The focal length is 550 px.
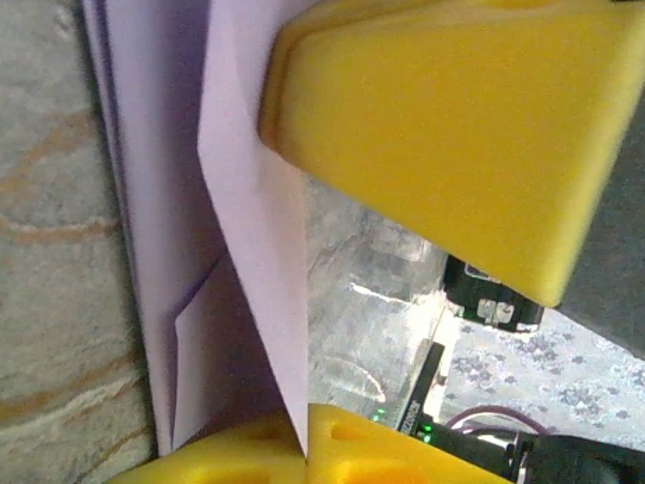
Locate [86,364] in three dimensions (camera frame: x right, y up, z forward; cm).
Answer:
(-2.5, -1.3, 5.6)

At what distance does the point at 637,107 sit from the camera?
0.190ft

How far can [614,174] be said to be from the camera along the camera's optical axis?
0.060 metres

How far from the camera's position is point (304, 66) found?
6.1 cm

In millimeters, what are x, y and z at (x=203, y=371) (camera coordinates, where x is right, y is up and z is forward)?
(-16, -17, 72)

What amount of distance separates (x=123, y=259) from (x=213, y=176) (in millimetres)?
13

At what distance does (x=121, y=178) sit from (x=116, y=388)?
2.5 centimetres

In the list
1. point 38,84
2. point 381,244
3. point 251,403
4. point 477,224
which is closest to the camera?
point 38,84

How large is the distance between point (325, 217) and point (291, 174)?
41 mm

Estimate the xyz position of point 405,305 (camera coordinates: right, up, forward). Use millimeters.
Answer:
(37, -29, 251)

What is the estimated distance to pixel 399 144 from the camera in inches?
2.41

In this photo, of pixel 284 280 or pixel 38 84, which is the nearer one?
pixel 38 84

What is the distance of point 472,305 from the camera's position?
0.384m

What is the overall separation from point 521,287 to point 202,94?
4.1cm

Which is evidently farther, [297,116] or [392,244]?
[392,244]

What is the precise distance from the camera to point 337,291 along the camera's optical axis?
140 millimetres

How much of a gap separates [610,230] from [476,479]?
3.4 cm

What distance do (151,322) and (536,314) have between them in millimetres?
350

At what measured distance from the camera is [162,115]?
52 millimetres

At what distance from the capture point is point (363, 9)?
0.218 feet

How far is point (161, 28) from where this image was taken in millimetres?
49

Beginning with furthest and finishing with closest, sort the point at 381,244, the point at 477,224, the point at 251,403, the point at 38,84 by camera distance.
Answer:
1. the point at 381,244
2. the point at 251,403
3. the point at 477,224
4. the point at 38,84

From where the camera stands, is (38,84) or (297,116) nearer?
(38,84)
